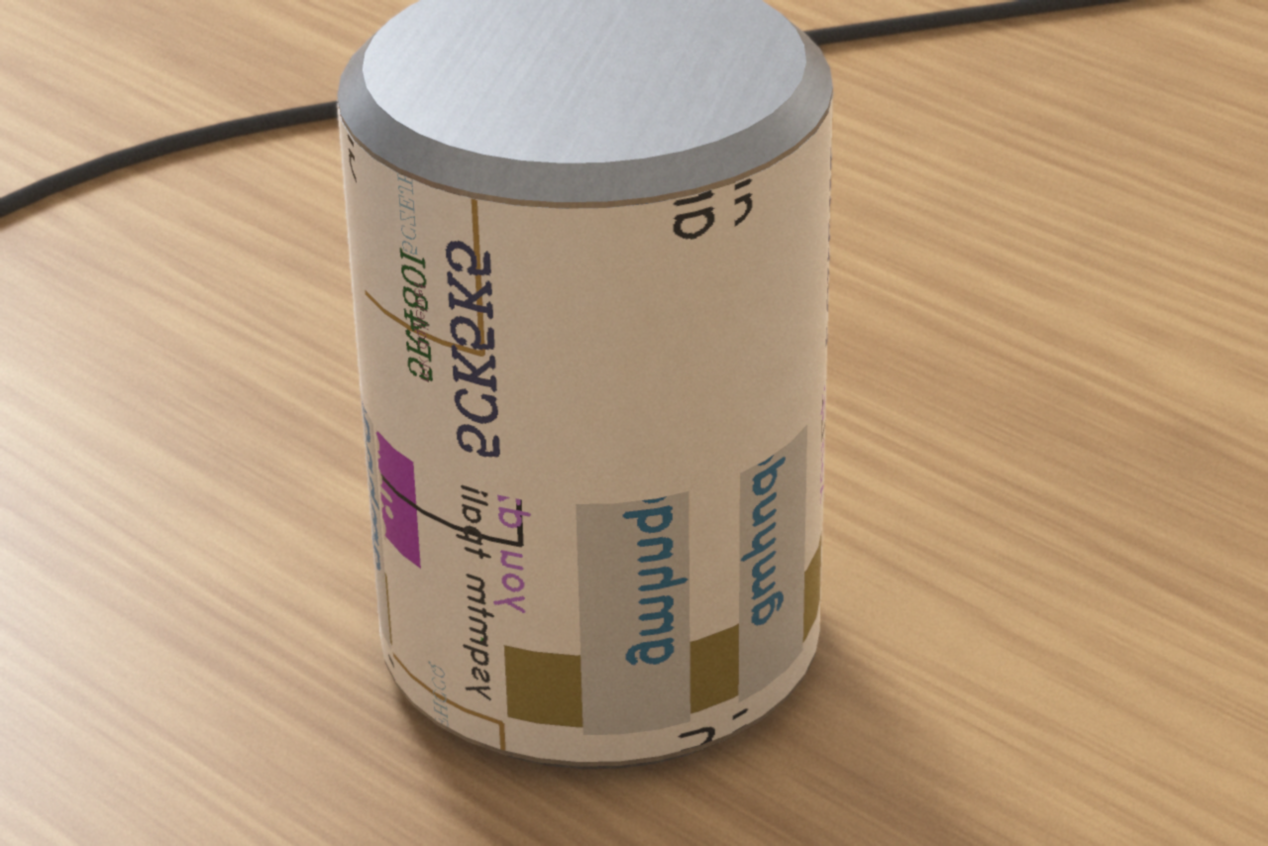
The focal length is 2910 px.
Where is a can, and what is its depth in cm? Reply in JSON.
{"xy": [592, 365], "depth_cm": 42.0}
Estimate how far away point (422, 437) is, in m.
0.438
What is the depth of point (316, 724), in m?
0.477
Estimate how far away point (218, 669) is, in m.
0.490
